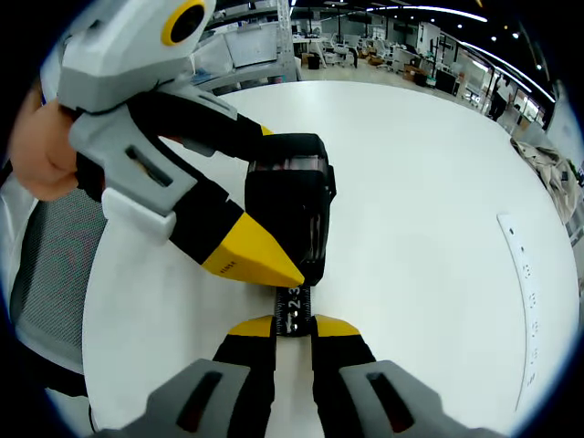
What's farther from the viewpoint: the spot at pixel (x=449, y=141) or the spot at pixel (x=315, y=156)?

the spot at pixel (x=449, y=141)

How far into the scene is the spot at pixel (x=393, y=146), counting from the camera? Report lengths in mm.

224 mm

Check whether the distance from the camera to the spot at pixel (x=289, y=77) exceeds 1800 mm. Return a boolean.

false

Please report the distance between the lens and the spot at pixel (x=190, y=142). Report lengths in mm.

116 mm

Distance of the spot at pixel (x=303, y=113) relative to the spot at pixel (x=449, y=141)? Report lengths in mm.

267 mm

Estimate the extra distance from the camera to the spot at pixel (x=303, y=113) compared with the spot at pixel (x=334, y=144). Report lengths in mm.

55 mm

